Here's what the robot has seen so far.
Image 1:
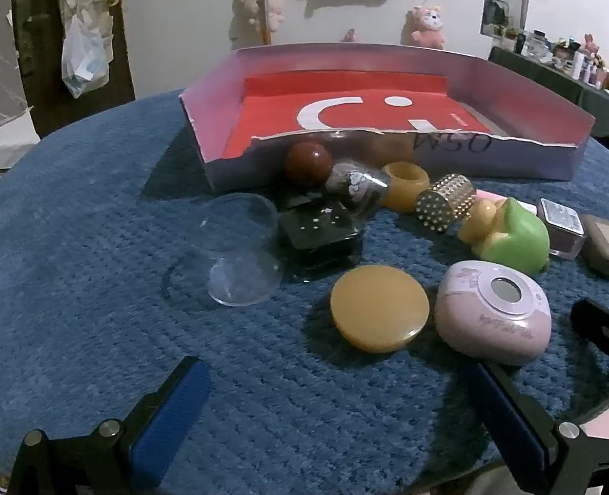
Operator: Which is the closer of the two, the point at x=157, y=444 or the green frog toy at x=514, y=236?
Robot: the point at x=157, y=444
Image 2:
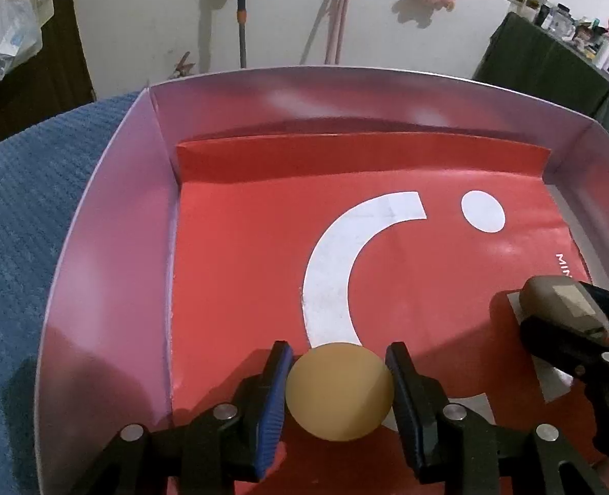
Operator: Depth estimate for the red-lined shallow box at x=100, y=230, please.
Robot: 0.090 m
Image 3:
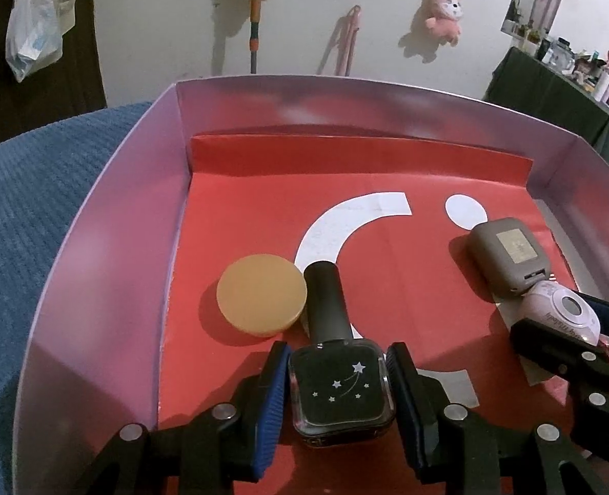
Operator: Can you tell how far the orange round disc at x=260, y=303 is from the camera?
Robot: 0.125 m
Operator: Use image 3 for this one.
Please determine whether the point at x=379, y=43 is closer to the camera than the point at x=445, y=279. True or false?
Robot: false
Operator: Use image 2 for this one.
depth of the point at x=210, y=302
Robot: 0.138 m
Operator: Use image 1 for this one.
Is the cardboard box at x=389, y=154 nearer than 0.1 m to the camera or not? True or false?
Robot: false
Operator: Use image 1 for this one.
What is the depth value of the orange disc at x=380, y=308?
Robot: 0.112 m
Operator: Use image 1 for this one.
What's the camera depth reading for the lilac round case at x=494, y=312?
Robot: 0.097 m
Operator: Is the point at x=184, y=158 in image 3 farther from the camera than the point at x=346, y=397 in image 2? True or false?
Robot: true
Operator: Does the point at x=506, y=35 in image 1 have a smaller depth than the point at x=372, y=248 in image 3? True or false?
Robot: false
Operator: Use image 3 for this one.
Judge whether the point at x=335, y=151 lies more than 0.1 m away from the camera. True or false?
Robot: true
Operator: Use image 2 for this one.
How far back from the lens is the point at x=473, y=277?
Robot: 0.152 m
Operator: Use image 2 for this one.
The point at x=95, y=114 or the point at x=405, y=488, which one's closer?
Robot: the point at x=405, y=488
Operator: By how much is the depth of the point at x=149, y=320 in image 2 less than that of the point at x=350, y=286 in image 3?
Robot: 0.034 m
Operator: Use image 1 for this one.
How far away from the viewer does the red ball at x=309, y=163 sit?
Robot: 0.160 m
